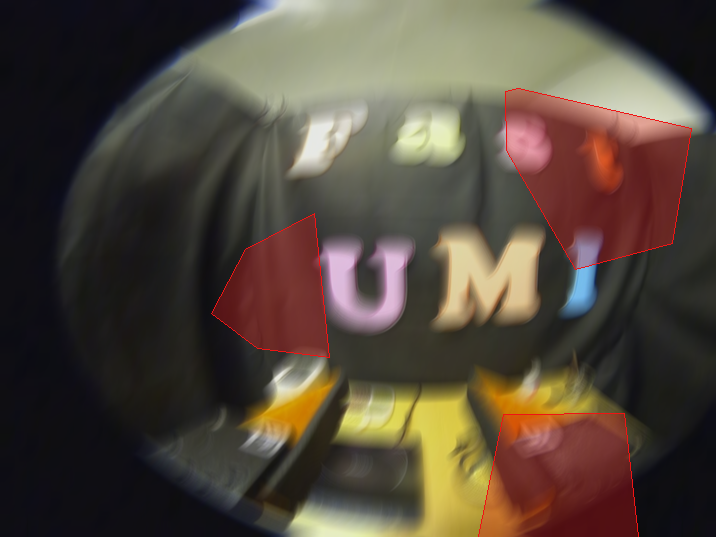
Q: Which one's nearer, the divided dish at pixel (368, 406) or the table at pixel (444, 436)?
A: The table
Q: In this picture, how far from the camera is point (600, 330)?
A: Around 19.6 in
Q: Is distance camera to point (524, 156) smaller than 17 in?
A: No
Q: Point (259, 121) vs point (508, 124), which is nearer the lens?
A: Point (508, 124)
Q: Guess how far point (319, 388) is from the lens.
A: Around 5.2 in
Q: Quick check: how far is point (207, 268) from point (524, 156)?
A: Around 44.5 in
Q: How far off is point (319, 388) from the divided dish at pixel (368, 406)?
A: Around 23.2 in
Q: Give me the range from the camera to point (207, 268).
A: Around 26.2 in
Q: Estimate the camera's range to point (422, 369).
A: Around 26.5 in
